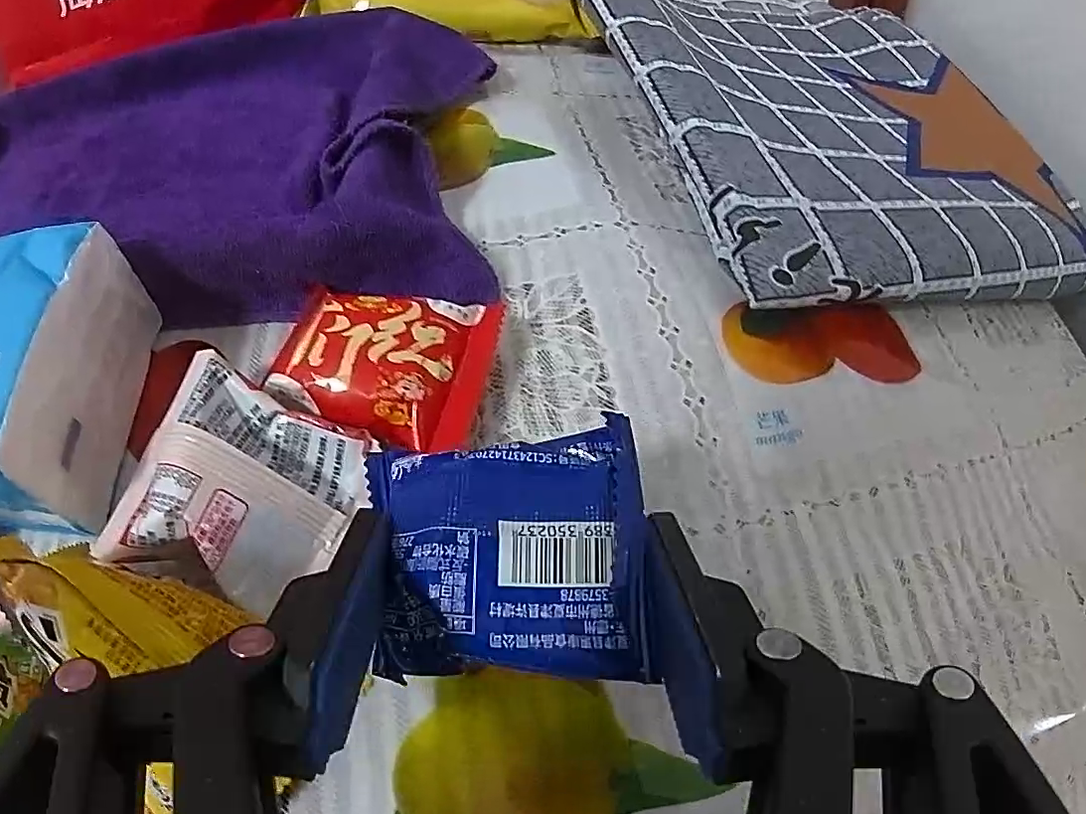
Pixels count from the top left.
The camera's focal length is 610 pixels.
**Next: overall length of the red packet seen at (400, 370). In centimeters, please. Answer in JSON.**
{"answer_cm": 5.9}

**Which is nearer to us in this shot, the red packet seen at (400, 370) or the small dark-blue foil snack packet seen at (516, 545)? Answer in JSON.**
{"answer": "small dark-blue foil snack packet"}

